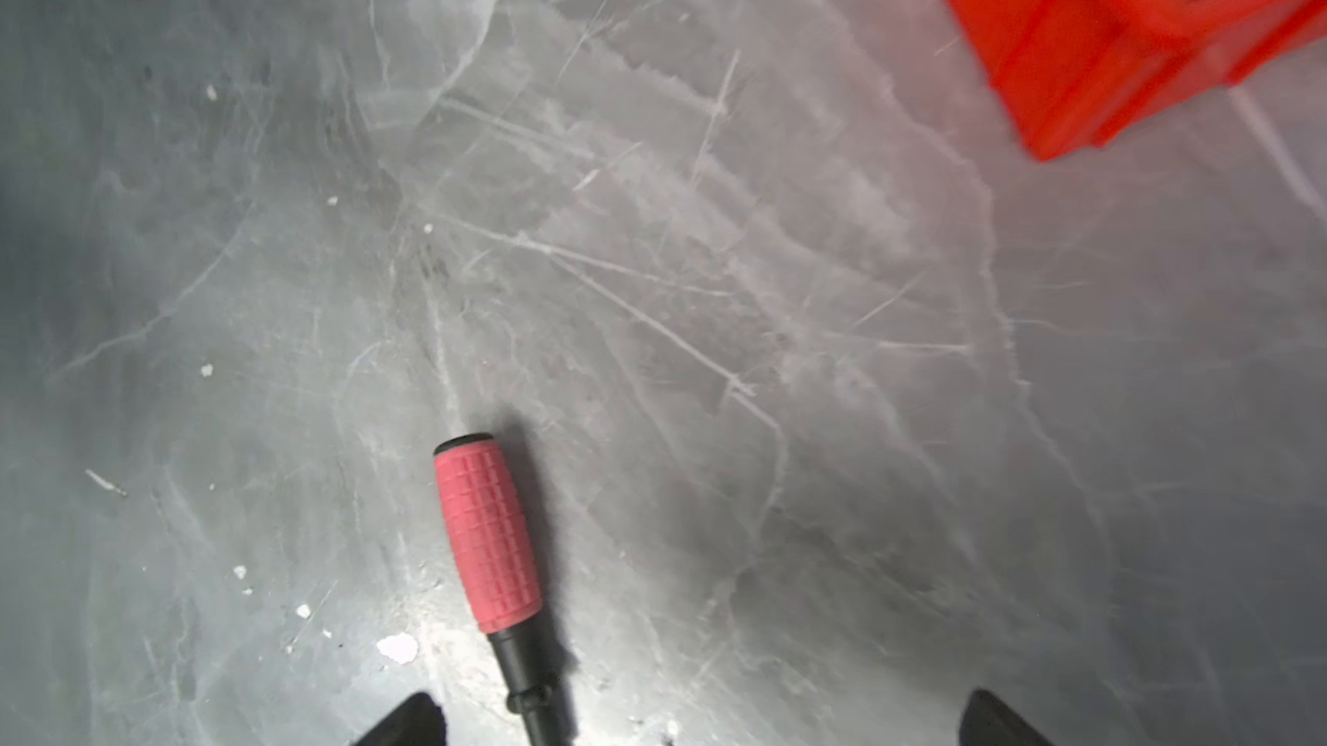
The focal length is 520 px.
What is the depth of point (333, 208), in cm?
19.7
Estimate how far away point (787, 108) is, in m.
0.185
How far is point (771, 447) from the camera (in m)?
0.172
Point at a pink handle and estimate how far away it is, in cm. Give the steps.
Position in the image: (484, 522)
Edges: (450, 543), (525, 522)
Size in the image = sqrt((525 - 450)^2 + (543 - 522)^2) = 78 px
True size: about 2.3 cm
Depth = focal length * true size / size in the image = 520 * 2.3 / 78 = 15.3 cm
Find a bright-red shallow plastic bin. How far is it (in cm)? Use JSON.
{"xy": [1097, 49], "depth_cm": 13.2}
